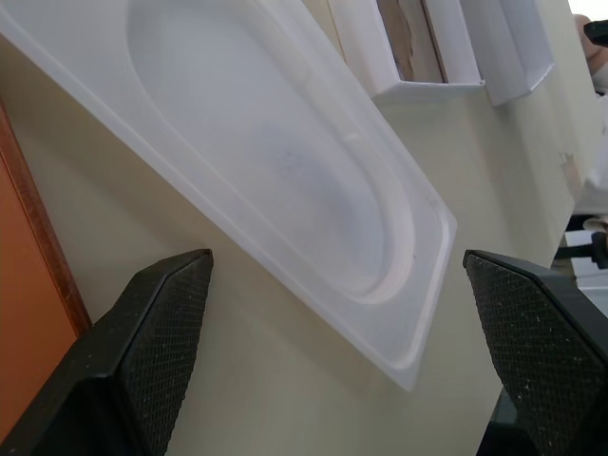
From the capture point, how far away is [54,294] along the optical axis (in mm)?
74

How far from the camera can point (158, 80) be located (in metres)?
0.10

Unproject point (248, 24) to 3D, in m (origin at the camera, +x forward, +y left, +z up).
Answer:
(0.124, 0.019, 0.070)

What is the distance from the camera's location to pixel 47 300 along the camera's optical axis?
0.07 metres

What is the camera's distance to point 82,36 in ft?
0.26

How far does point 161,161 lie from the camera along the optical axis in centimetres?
9.3

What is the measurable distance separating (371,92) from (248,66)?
2.32 inches

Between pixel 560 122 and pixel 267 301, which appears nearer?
pixel 267 301

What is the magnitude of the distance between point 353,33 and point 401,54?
0.129 feet

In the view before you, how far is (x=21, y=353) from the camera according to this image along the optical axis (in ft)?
0.23

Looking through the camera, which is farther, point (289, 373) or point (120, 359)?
point (289, 373)

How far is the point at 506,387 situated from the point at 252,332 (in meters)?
0.07

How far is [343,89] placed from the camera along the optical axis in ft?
0.48

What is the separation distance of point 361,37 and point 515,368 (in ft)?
0.45

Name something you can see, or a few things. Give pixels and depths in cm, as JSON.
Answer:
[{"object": "tray", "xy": [285, 180], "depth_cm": 12.3}]

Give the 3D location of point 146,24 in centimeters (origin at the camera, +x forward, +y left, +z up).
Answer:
(9.6, 4.1, 5.4)

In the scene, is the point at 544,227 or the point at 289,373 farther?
the point at 544,227

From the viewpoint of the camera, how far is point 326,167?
140 millimetres
